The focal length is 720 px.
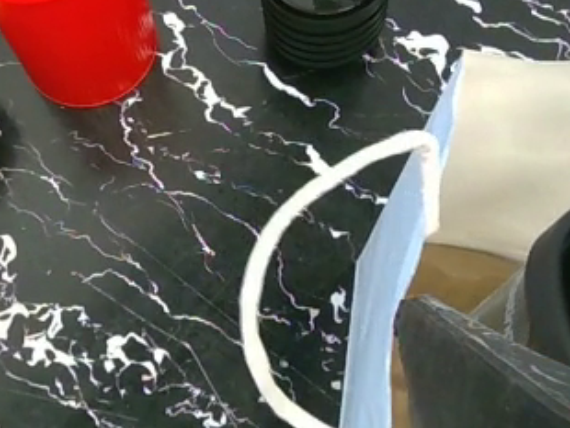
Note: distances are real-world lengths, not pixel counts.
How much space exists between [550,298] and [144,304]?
34.5 centimetres

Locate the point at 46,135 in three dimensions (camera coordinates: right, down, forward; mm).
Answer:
(-179, -59, 523)

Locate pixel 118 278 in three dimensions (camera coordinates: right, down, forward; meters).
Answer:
(-0.116, 0.045, 0.489)

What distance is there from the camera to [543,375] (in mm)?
103

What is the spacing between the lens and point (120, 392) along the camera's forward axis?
46.5 centimetres

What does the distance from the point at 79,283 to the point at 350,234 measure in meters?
0.191

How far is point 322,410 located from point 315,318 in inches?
2.35

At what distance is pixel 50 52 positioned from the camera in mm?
462

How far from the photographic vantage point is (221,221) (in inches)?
19.87

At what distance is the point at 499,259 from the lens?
45.6 centimetres

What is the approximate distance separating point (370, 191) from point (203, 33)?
0.179 metres

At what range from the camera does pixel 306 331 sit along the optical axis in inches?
18.96

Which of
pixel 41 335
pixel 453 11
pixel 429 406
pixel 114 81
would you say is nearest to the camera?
pixel 429 406

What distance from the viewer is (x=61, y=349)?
0.472m

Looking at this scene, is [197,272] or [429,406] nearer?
[429,406]

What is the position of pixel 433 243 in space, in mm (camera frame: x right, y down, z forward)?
(90, 18, 457)

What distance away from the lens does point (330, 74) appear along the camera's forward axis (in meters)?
0.544

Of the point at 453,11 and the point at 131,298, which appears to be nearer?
the point at 131,298

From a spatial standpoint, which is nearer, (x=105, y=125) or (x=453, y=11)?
(x=105, y=125)

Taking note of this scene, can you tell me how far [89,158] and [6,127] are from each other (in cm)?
7.1

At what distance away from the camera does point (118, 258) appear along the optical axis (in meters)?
0.494

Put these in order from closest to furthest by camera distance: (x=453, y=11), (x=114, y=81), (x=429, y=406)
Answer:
1. (x=429, y=406)
2. (x=114, y=81)
3. (x=453, y=11)

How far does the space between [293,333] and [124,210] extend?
148mm
